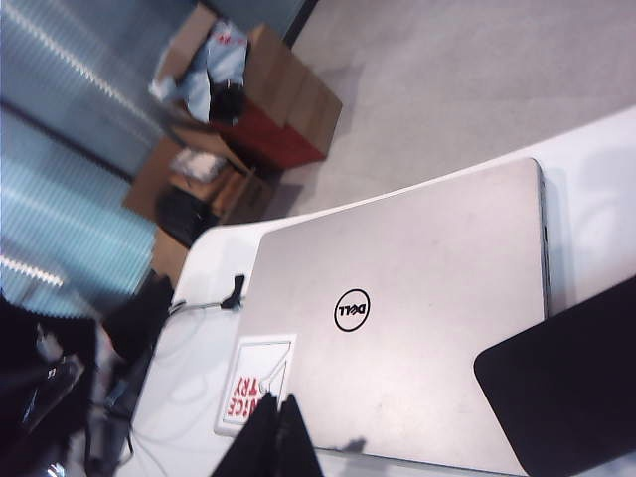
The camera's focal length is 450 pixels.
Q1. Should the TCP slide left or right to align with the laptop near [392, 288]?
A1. right

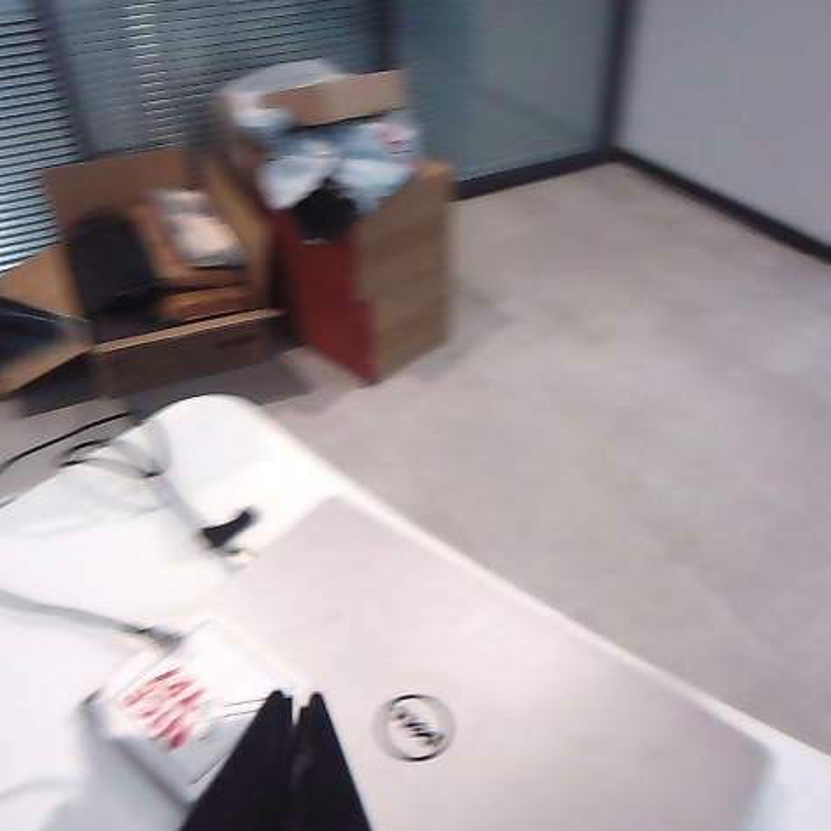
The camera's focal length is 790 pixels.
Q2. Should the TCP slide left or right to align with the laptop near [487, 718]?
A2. right

